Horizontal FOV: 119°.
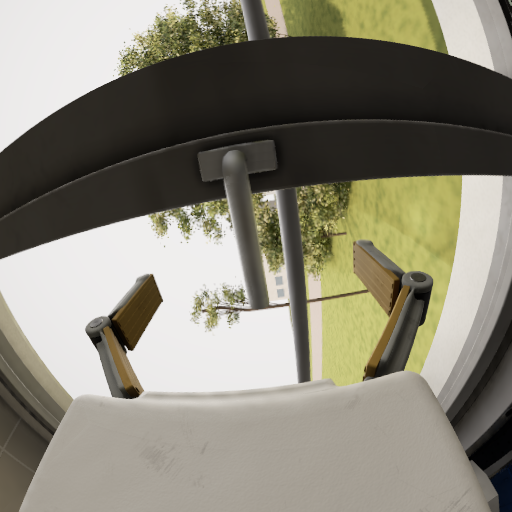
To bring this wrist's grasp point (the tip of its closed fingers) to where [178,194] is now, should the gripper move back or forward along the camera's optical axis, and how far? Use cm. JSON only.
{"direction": "forward", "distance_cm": 5.4}

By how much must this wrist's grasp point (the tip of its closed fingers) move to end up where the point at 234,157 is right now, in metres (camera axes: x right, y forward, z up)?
(-0.013, -0.008, 0.081)

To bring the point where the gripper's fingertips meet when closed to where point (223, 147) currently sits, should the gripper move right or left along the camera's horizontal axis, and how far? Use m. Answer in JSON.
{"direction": "left", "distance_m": 0.026}

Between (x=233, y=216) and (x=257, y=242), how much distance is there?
0.027 meters

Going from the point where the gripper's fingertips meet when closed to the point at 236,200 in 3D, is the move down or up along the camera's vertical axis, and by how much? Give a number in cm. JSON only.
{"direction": "up", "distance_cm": 5.1}

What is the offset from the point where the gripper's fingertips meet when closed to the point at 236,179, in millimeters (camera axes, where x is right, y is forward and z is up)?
(-11, -9, 64)

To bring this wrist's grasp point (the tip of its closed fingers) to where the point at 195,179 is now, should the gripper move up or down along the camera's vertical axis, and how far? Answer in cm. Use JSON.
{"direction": "up", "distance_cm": 8.4}

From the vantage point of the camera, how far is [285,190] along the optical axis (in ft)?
1.186

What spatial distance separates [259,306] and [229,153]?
0.407 ft

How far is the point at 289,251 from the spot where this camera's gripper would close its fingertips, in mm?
239

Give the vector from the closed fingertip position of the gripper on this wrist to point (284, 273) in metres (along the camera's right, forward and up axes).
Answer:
(4.216, 36.155, -2.575)

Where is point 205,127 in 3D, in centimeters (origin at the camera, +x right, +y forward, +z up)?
(-5.4, 23.6, 13.7)

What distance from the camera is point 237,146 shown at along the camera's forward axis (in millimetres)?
202

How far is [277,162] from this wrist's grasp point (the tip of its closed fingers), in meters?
0.109

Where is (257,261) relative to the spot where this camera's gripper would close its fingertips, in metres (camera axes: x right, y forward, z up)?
(0.004, 0.017, 0.008)

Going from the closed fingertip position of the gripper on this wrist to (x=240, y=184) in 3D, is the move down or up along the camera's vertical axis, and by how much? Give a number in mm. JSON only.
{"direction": "up", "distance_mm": 61}

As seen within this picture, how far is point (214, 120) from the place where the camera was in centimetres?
23.3

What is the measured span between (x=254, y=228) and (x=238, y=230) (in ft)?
0.039

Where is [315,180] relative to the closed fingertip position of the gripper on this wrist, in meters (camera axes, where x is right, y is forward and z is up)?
(0.059, 0.050, 0.083)

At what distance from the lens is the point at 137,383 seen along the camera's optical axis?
0.088 meters
